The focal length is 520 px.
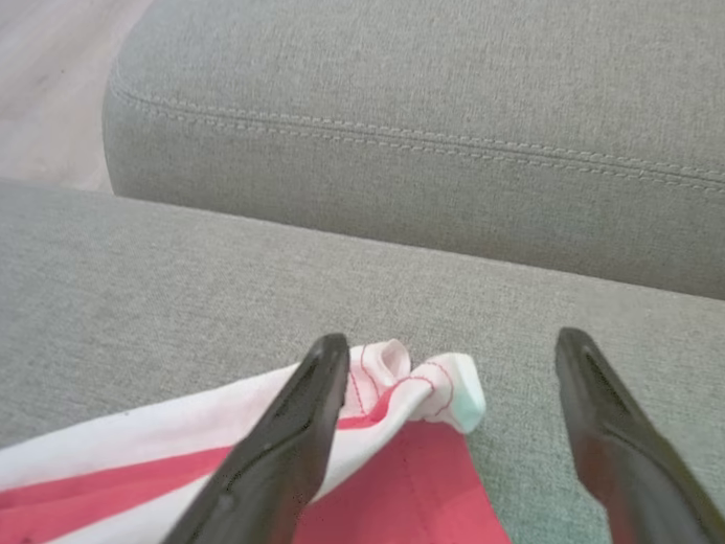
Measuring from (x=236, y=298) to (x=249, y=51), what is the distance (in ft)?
0.647

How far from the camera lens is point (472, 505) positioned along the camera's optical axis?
129 mm

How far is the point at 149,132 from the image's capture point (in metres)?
0.344

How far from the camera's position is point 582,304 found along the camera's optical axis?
177 millimetres

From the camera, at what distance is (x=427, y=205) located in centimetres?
29.7

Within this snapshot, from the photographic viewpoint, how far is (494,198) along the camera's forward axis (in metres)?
0.284

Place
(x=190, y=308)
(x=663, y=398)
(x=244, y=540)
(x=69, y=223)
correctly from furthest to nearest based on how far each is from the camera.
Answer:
1. (x=69, y=223)
2. (x=190, y=308)
3. (x=663, y=398)
4. (x=244, y=540)

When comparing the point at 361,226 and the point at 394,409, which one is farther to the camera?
the point at 361,226

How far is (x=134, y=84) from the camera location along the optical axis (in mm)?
349

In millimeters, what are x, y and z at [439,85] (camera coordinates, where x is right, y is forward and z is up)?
(43, 291, 103)

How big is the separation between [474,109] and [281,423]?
239 mm

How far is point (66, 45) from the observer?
3.476 feet

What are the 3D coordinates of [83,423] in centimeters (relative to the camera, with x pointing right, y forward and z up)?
(-7.9, 15.7, -4.3)

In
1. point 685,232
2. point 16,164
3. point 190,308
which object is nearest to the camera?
point 190,308

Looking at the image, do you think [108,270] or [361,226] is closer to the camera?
[108,270]

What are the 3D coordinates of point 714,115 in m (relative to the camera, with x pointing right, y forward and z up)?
(0.188, 0.257, 0.085)

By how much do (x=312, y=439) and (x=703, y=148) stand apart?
26.9 centimetres

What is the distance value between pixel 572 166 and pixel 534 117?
0.034 metres

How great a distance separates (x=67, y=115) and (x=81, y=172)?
0.525 feet

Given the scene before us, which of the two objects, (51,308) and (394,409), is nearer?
(394,409)

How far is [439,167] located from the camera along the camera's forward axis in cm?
29.0

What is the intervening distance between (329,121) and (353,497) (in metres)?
0.223

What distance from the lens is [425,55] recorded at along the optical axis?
30.0cm
